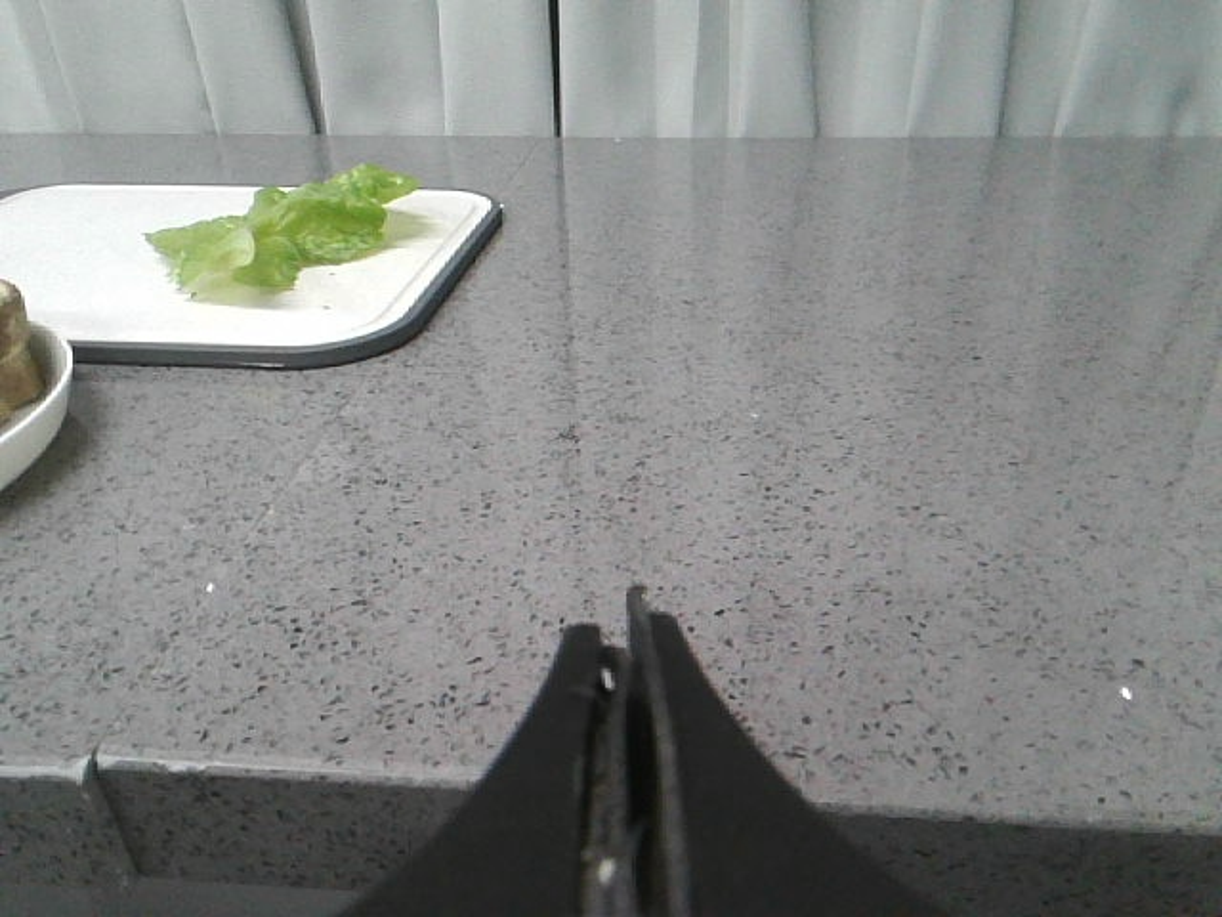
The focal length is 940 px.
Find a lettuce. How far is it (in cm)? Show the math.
Pixel: (329, 220)
Opposite edges: (174, 278), (416, 183)
Apparent size = sqrt((416 - 174)^2 + (278 - 183)^2) = 260 px
True size ≈ 13.3 cm
Distance from the camera = focal length * true size / apparent size = 940 * 13.3 / 260 = 48.1 cm
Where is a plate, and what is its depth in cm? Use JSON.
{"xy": [31, 428], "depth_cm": 29.3}
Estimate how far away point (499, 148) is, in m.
0.72
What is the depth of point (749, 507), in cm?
28.2
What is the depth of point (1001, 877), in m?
0.19
